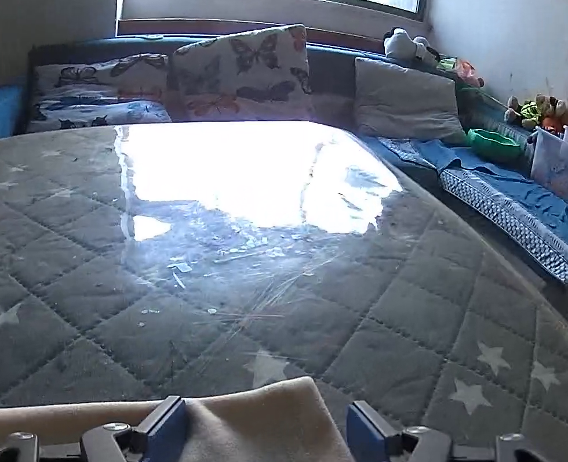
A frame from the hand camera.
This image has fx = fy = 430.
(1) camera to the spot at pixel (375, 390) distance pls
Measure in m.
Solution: 0.189
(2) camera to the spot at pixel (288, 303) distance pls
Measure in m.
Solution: 0.240
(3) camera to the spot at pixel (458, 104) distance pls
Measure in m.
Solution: 2.261
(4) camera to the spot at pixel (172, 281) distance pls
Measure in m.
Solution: 0.246
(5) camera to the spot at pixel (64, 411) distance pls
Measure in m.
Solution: 0.134
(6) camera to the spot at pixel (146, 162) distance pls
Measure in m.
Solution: 0.418
